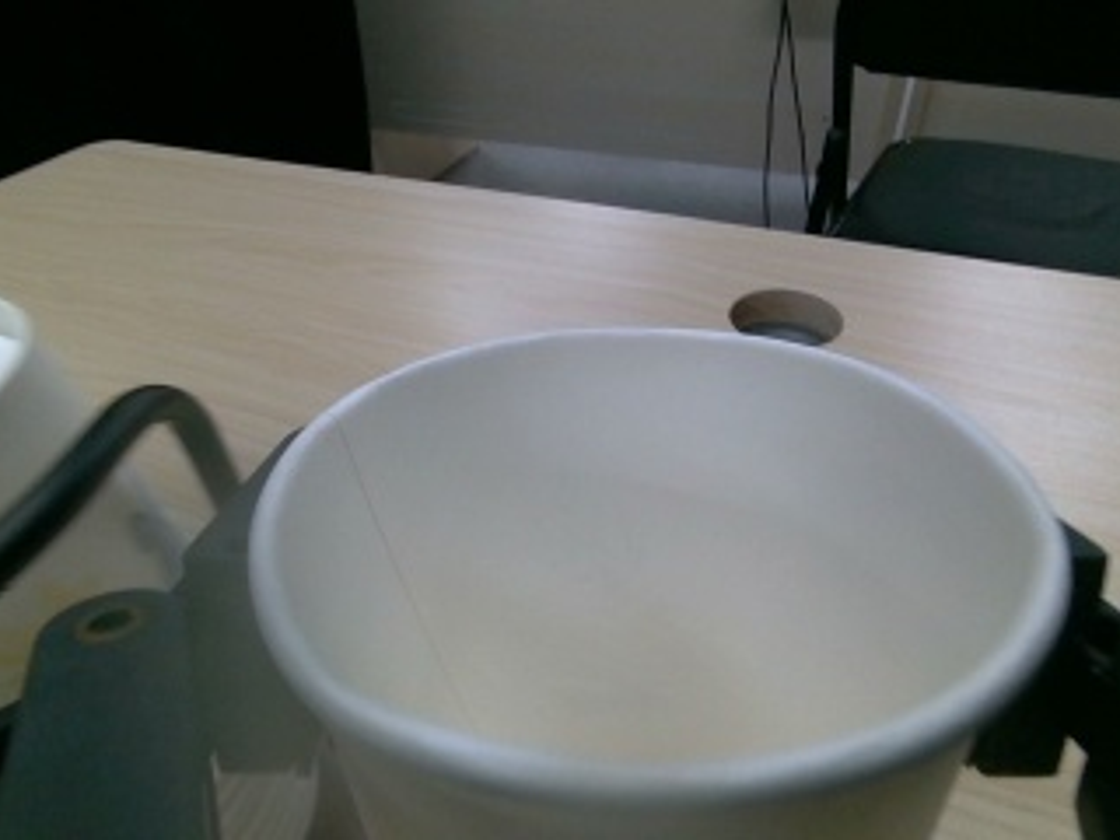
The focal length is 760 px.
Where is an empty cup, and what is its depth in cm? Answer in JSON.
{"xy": [656, 579], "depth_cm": 11.0}
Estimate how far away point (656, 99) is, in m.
1.436
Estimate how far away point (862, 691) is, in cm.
8.8
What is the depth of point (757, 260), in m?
0.382
